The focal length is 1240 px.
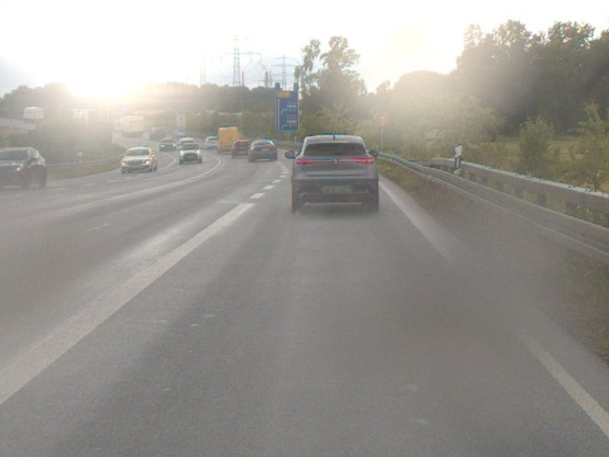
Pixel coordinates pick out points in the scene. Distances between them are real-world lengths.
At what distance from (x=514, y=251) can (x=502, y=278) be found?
2.88 metres

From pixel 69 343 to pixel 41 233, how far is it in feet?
37.2

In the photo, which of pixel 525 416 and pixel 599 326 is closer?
pixel 525 416

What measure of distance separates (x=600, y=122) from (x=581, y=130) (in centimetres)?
84

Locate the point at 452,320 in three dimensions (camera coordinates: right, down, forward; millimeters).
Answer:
(1201, 710, 10094)

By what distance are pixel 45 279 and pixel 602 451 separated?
28.1ft

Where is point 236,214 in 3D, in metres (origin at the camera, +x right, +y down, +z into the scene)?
(-1.32, -0.26, 24.42)

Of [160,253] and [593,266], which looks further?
[160,253]

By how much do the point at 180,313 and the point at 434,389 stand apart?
3.77 m

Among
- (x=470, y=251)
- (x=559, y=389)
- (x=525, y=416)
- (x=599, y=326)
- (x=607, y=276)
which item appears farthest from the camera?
(x=470, y=251)

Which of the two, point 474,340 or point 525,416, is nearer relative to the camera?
point 525,416

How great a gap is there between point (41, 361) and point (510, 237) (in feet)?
26.4

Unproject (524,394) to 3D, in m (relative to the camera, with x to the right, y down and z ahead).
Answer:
(1.29, 0.92, 7.30)

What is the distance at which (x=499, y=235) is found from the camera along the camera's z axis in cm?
1834

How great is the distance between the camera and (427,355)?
856 cm

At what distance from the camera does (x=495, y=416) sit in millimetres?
6766

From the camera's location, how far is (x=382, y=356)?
849 centimetres

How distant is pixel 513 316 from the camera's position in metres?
10.4

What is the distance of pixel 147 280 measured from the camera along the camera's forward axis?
1304 cm

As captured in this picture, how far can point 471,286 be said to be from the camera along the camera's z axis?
12.5 metres

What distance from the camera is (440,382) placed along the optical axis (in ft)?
25.3

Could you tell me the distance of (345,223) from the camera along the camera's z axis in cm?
2120

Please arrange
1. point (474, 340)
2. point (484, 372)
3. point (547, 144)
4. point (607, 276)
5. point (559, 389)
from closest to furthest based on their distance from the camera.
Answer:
point (559, 389)
point (484, 372)
point (474, 340)
point (607, 276)
point (547, 144)
